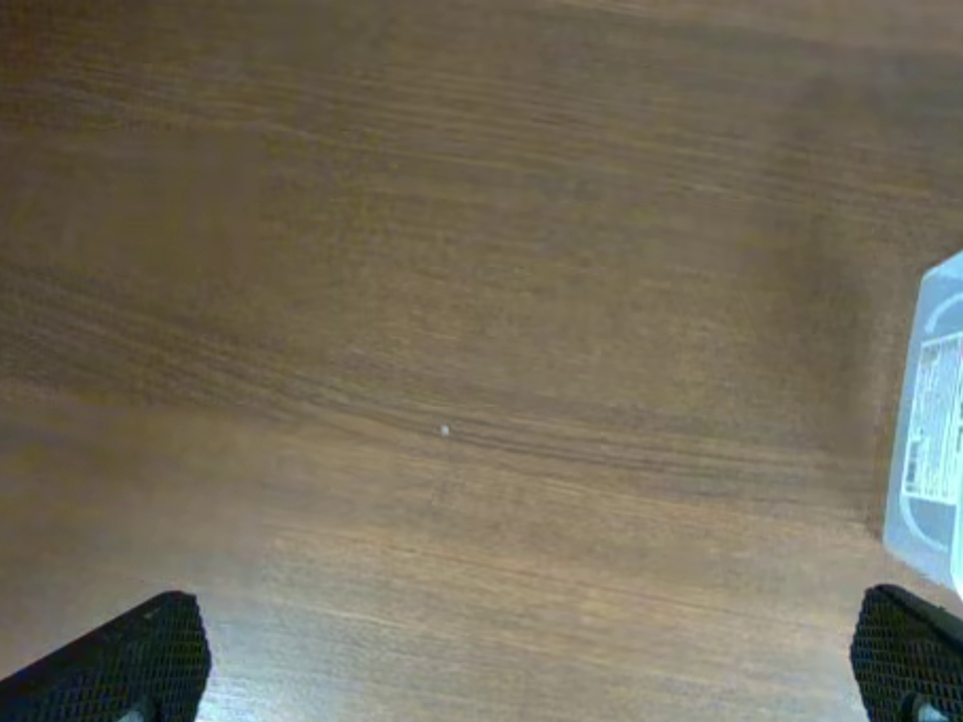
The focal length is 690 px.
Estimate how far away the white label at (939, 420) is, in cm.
33.0
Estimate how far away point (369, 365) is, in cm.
40.5
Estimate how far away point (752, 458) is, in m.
0.388
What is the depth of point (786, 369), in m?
0.391
